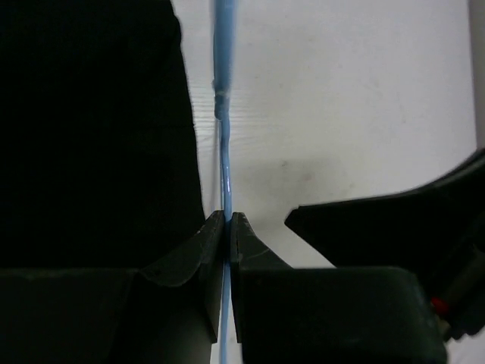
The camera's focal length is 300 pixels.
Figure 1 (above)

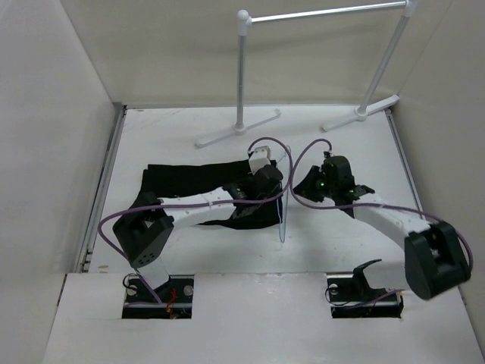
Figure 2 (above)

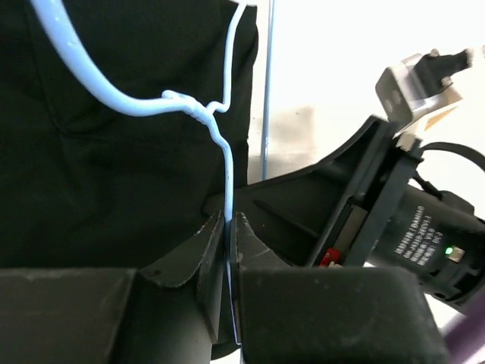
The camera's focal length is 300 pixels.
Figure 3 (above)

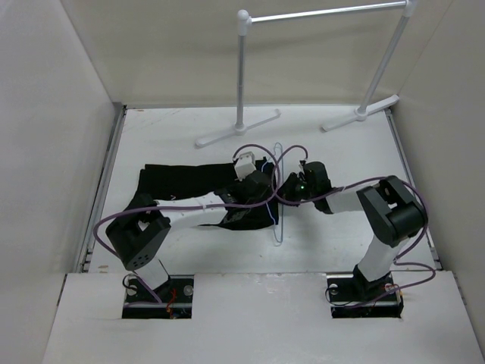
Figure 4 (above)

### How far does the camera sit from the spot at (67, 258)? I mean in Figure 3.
The spot at (67, 258) sits about 18.3 centimeters away.

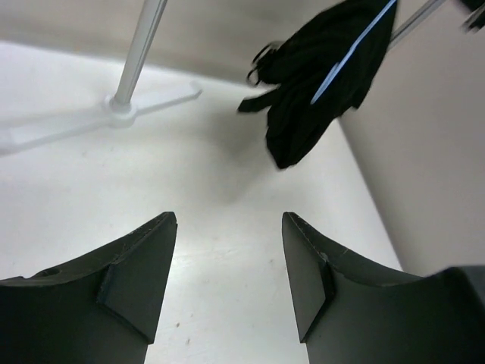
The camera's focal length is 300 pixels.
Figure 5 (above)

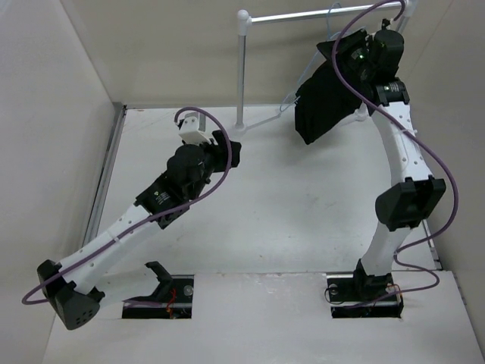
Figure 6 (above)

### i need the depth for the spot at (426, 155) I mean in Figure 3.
35.0 centimeters.

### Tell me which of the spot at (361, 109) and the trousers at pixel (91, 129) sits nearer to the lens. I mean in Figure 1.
The trousers at pixel (91, 129) is the nearer one.

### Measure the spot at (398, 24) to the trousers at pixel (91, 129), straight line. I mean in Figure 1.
Straight line: 38.3 centimeters.

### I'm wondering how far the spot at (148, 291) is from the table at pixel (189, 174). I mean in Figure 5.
About 43.1 centimeters, straight-line.

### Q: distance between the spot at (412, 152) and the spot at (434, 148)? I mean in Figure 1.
My estimate is 5.2 centimeters.

